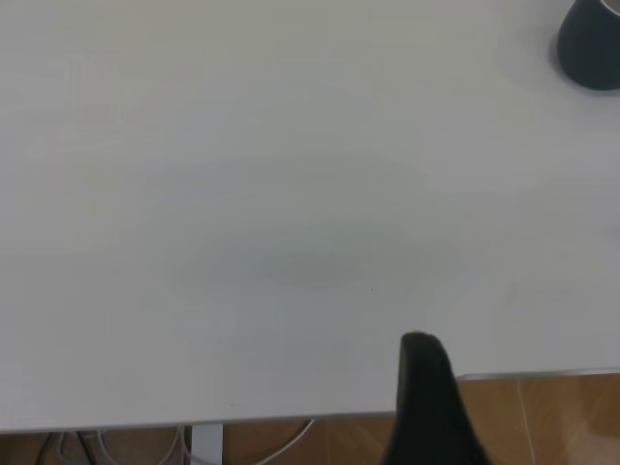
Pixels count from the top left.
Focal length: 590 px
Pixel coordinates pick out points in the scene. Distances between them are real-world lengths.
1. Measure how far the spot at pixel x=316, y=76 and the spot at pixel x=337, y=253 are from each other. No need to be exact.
around 18 cm
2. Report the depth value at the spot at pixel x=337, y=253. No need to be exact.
around 47 cm
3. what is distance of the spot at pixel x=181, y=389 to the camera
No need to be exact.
around 43 cm
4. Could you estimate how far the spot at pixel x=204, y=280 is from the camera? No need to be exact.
around 46 cm
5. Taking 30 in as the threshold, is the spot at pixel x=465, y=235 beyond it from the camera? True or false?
false
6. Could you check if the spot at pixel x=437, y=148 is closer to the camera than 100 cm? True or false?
true
